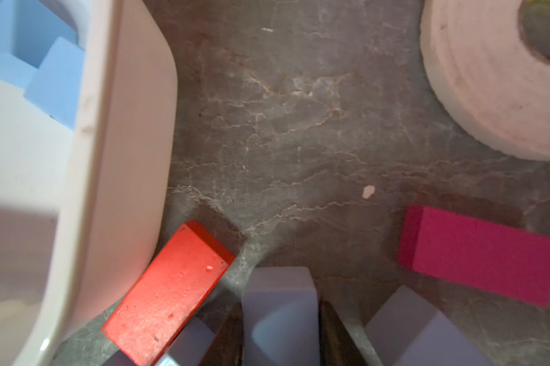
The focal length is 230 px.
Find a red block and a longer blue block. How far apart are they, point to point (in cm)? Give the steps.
Red block: at (159, 305), depth ≈ 10.5 cm
Longer blue block: at (53, 89), depth ≈ 9.3 cm
Gap in the image plane ≈ 9.5 cm
Depth gap = 10.5 - 9.3 = 1.2 cm
Total distance = sqrt(gap in the image plane^2 + depth gap^2) = sqrt(9.5^2 + 1.2^2) = 9.6 cm
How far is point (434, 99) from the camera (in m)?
0.120
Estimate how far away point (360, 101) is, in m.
0.121
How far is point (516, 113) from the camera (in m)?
0.108
